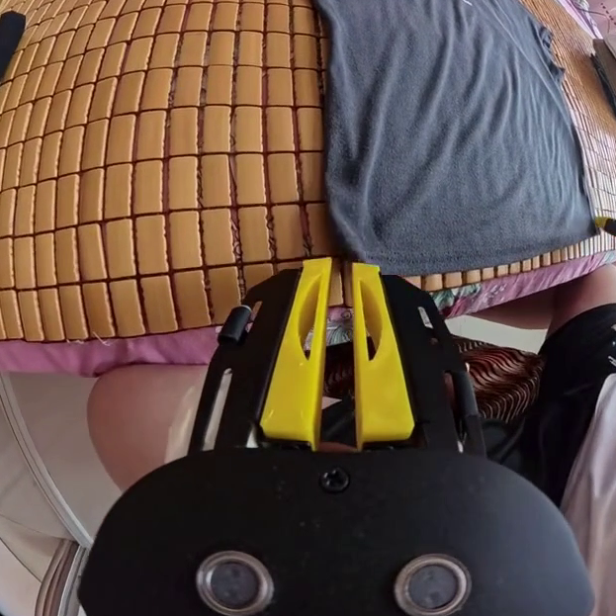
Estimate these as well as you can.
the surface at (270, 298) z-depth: 0.101 m.
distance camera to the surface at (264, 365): 0.080 m.
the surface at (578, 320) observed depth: 0.324 m.
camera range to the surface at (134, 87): 0.145 m.
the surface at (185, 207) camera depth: 0.170 m.
